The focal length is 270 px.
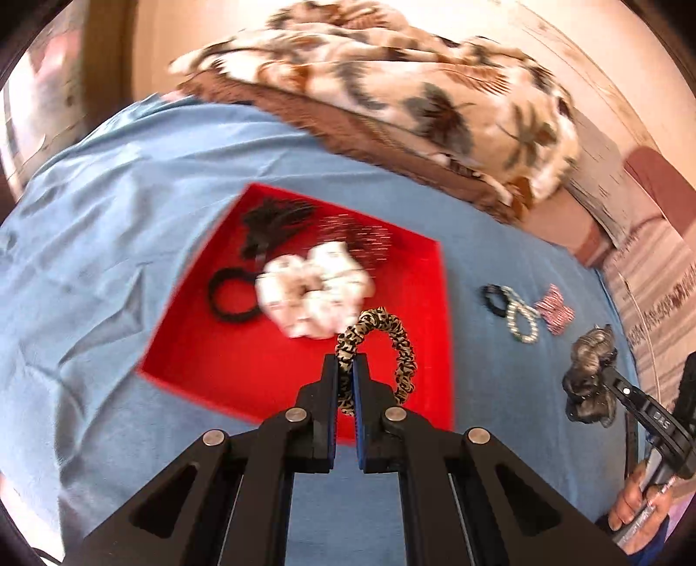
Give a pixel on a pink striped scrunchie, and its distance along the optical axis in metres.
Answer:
[554, 311], 0.326 metres

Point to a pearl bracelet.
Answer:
[522,325]

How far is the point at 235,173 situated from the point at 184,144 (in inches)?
5.35

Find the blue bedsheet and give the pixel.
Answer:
(109,244)

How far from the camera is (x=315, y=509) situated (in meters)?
0.143

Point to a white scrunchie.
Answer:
(313, 292)

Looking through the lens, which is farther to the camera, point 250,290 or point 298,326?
point 250,290

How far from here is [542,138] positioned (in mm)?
354

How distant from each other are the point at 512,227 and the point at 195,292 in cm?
59.4

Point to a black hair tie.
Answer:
[231, 296]

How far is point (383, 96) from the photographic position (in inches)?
13.85

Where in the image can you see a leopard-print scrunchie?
[383, 344]

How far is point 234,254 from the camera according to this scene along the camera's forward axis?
0.803ft

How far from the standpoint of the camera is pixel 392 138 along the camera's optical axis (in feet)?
1.392

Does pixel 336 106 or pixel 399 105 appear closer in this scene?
pixel 399 105

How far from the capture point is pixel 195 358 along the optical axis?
180mm

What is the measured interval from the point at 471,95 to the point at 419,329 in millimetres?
414

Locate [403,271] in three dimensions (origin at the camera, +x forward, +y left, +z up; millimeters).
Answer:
(303, -65, 22)

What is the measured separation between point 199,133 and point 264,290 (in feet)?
1.231

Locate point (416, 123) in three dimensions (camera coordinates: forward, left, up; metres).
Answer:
(0.373, -0.117, 0.280)

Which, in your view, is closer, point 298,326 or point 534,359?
point 298,326

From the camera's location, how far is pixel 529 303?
355 mm

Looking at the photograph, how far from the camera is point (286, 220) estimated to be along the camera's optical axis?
0.816 feet
